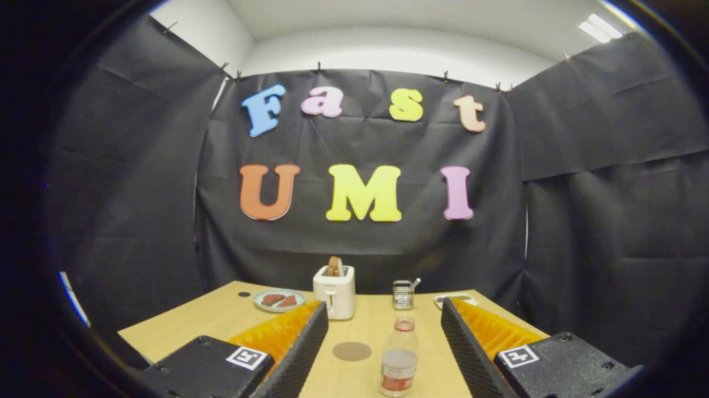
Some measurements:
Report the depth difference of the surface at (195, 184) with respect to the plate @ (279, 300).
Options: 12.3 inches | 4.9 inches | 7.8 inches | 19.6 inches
12.3 inches

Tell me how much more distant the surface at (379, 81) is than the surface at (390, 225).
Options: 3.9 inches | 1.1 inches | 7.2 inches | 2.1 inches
7.2 inches

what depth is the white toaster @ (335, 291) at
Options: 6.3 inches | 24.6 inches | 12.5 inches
24.6 inches

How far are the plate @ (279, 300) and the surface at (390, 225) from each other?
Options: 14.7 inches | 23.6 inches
23.6 inches

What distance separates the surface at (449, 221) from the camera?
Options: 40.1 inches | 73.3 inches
40.1 inches

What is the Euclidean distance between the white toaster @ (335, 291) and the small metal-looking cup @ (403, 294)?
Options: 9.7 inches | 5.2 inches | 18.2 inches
9.7 inches

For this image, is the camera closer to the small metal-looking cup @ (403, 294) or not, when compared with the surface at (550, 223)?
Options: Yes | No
Yes

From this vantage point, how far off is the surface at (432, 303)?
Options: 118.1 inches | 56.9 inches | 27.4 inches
27.4 inches

